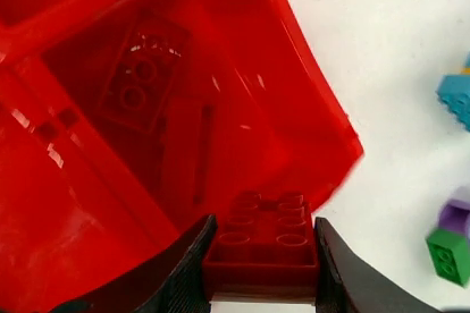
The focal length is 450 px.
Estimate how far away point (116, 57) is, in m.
0.237
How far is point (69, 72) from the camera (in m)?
0.224
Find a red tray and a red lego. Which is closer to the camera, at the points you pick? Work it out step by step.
Red tray: at (318, 83), depth ≈ 23.3 cm
Red lego: at (262, 251), depth ≈ 11.8 cm
Compare the depths: 11.8 < 23.3
Answer: red lego
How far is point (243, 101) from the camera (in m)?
0.294
